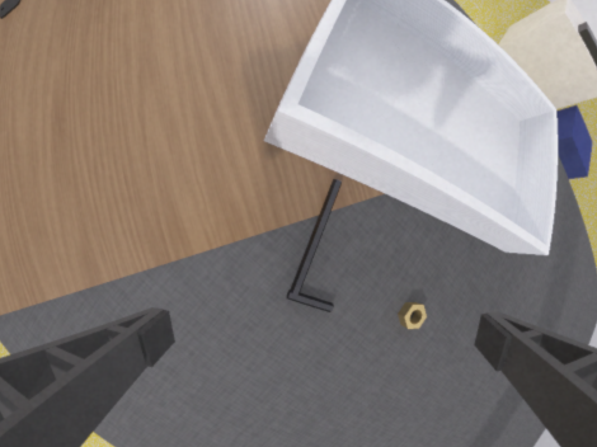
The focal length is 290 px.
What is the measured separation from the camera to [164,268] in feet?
0.540

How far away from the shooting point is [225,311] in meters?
0.174

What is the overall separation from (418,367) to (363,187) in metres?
0.164

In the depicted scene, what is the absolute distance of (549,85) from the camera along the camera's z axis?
46.49 inches

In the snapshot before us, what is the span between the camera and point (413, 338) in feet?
0.688

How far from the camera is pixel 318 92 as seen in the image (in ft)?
0.606

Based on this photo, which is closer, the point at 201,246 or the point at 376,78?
the point at 201,246

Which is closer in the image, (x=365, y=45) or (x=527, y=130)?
(x=365, y=45)

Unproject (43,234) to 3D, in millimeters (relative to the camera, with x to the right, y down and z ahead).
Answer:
(-175, 10, 141)

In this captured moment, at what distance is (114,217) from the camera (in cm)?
15.5

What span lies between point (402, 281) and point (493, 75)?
22.0cm

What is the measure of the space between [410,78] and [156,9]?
0.215m

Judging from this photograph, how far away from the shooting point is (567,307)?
11.49 inches

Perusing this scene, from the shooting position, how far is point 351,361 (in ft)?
0.642

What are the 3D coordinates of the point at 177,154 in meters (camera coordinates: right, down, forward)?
(-0.077, -0.042, 0.165)

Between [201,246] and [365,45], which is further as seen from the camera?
[365,45]

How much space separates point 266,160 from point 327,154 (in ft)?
0.133

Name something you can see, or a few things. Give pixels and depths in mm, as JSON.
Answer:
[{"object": "hex key", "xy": [310, 254], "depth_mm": 181}, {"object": "nut", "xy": [415, 318], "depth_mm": 205}, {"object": "bin", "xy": [423, 111], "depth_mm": 208}]
